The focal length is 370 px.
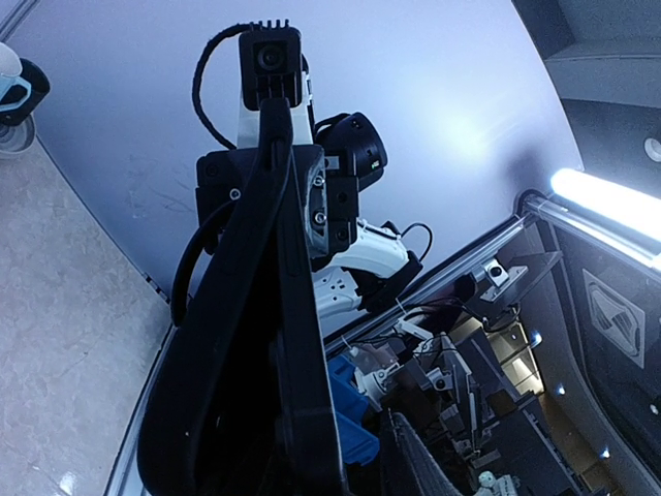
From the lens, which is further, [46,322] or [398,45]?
[398,45]

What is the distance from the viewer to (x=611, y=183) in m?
0.475

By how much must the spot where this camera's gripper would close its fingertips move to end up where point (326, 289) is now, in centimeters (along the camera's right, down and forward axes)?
(-0.9, 1.1, 45.4)

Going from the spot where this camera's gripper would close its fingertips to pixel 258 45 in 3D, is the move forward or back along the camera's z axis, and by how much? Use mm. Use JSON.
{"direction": "forward", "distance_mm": 83}

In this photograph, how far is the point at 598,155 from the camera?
255.5 cm

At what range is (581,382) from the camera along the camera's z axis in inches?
151.43

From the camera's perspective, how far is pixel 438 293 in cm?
78.0

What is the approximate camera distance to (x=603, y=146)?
2442mm

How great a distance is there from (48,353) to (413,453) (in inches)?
17.75

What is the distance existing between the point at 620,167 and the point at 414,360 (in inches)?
113.07

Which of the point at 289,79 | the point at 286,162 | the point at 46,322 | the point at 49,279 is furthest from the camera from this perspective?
the point at 49,279

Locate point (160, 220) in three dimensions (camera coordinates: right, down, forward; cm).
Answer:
(-33.9, -5.6, 66.8)

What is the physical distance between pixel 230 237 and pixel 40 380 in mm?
404

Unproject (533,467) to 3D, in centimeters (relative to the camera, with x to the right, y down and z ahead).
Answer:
(179.2, 194.2, 249.4)

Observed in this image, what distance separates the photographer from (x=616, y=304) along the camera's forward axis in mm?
2785

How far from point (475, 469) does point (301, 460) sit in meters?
3.659

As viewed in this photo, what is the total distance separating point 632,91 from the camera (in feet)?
5.458

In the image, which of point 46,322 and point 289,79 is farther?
point 46,322

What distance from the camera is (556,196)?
0.640 m

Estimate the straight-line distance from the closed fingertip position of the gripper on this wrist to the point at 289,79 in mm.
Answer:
177

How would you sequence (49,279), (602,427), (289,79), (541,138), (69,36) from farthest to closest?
1. (602,427)
2. (541,138)
3. (69,36)
4. (49,279)
5. (289,79)

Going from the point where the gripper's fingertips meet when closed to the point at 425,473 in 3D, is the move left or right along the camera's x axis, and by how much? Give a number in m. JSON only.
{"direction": "right", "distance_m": 0.018}

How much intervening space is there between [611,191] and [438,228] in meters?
0.369

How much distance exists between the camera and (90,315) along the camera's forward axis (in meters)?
0.438

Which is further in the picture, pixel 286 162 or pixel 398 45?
pixel 398 45

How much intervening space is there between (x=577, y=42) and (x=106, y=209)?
11.091ft

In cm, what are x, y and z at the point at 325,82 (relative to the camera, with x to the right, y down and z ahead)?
(-1.1, -30.2, 61.6)
